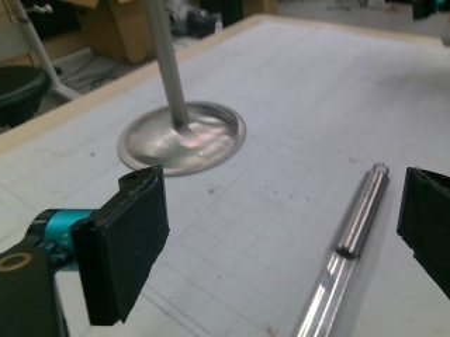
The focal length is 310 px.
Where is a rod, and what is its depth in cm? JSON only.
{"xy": [350, 235], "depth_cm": 24.1}
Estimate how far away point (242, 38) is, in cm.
61.0
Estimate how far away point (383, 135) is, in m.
0.345
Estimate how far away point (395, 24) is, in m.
2.588
